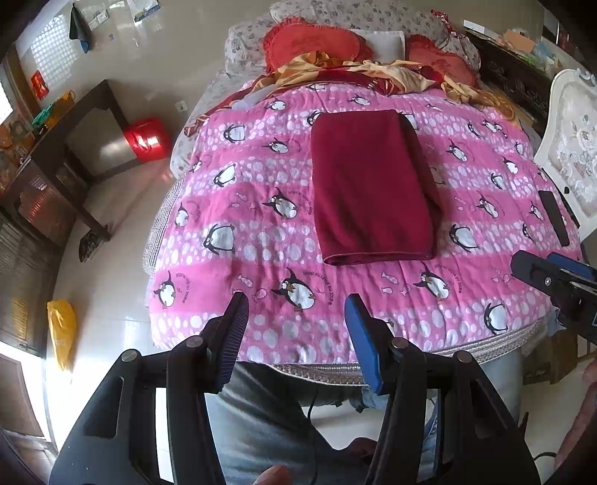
pixel (405, 109) depth estimate: 401 millimetres.
camera range gap pixel (309, 63) over pixel (182, 317): 311 millimetres.
distance camera to pixel (302, 210): 345 millimetres.
spatial distance pixel (405, 109) to pixel (309, 63): 388 millimetres.
camera proximity pixel (168, 274) vs pixel (156, 102): Pixel (168, 274).
pixel (168, 274)–pixel (302, 210) distance: 227 millimetres.
